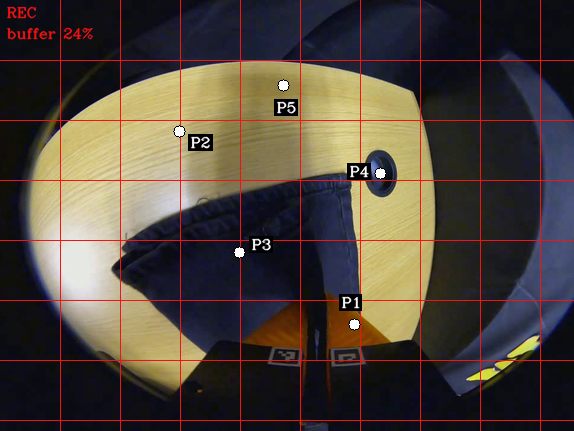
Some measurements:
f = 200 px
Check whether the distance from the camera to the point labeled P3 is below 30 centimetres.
Yes.
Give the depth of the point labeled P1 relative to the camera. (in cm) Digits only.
9.1
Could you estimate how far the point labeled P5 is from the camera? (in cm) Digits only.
14.9
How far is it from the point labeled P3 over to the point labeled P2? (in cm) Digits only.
12.2
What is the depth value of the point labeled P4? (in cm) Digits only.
21.3
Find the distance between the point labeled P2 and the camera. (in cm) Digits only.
12.5
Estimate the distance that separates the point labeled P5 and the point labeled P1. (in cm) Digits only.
23.1
